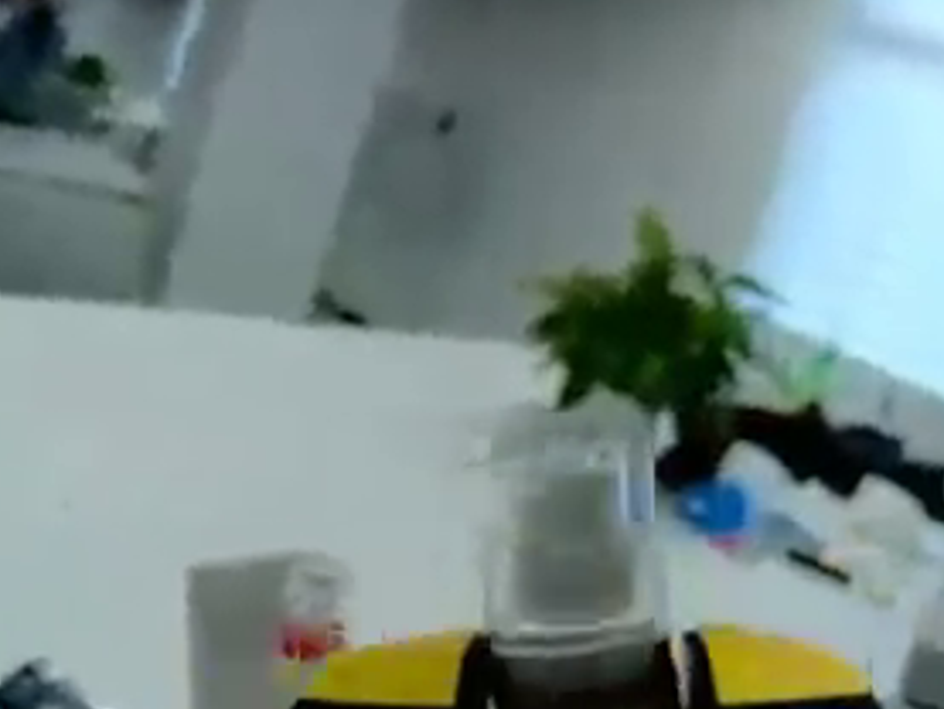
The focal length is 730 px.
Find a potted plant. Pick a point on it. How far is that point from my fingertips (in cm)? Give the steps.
Where the fingertips would meet: pixel (547, 604), depth ≈ 12.4 cm
Potted plant: pixel (662, 328), depth ≈ 106.8 cm
Ahead = object depth − fingertip depth = 106.8 − 12.4 = 94.4 cm
Right of the fingertips ≈ 15.3 cm
Down from the fingertips ≈ -4.5 cm
Straight-line distance = √(ahead² + right² + down²) = √(94.4² + 15.3² + (-4.5)²) = 95.7 cm
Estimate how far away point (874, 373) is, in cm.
218.2
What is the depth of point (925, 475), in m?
1.37
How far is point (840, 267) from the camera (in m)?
2.28
